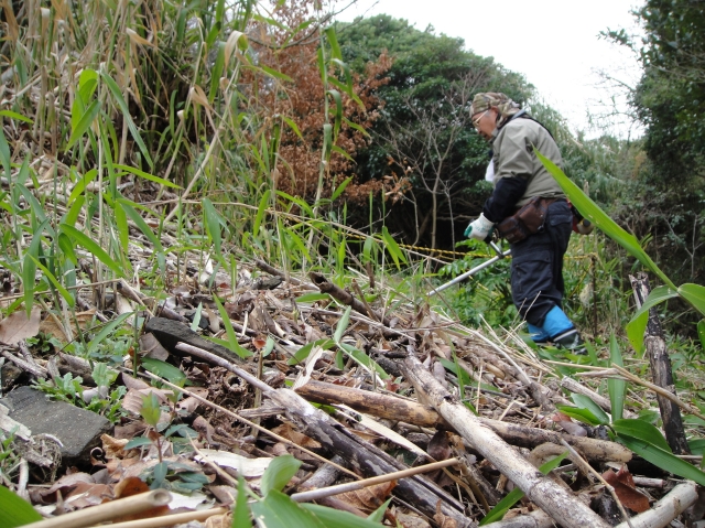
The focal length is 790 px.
What distance is there between the person's sleeve near column 510, row 174 and the leather tool pouch near column 525, row 221 in m? Number only. Answer: 0.29
What's the distance from my viewpoint to the point at column 543, row 182 in m? Number only. Answer: 4.66
closer to camera: the blue rubber boot near column 563, row 332 or the point at column 2, row 374? Answer: point at column 2, row 374
Depth estimate for the person working, please. I need it in m. Number only. Answer: 4.60
The point at column 523, row 204 is further than the point at column 621, row 437 by how much in m? Number only. Answer: 2.51
Need depth of the person's sleeve near column 510, row 174 from the camera. I need it in m. Number only. Answer: 4.65
